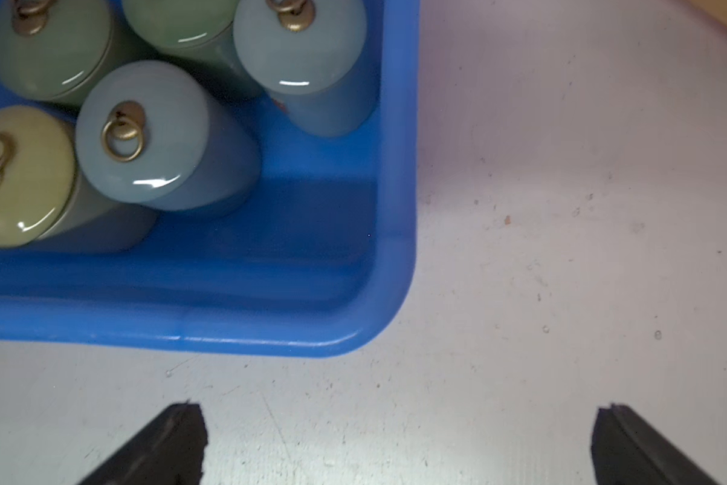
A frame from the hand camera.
Which way should the gripper move sideways to bump into the tea canister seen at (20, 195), left or right, from the camera's view?
=> left
With x increasing rightward, is the step dx from the tea canister to the image centre positive?
=> yes
